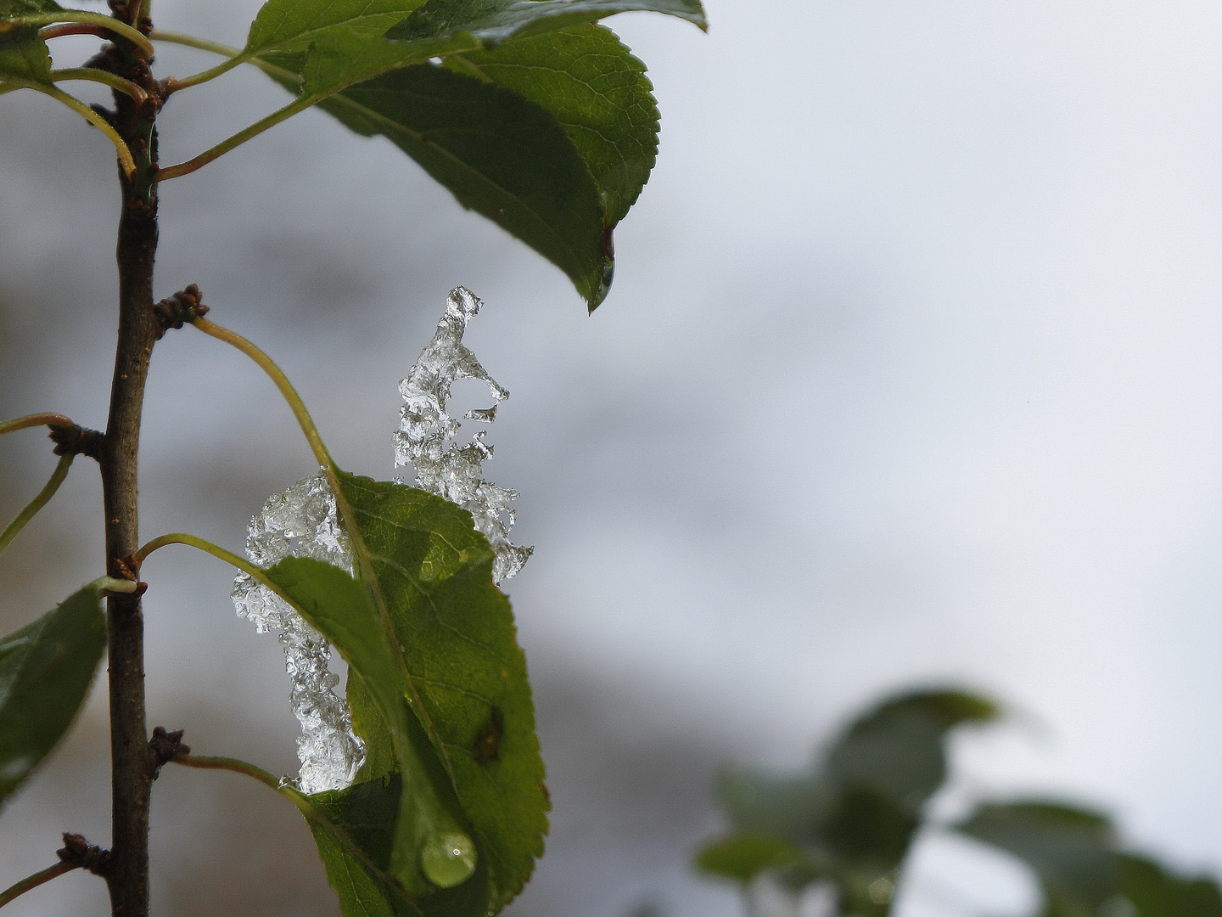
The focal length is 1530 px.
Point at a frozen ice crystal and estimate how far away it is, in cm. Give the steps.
Pixel: (327, 540)
Edge pixels: (299, 785), (479, 304)
Apparent span = √((479 − 299)² + (785 − 304)²) = 514 px
True span ≈ 6.8 cm
Depth = focal length × true span / apparent span = 1530 × 6.8 / 514 = 20.2 cm
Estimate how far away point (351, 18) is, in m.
0.181
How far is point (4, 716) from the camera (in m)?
0.143
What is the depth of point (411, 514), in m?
0.177
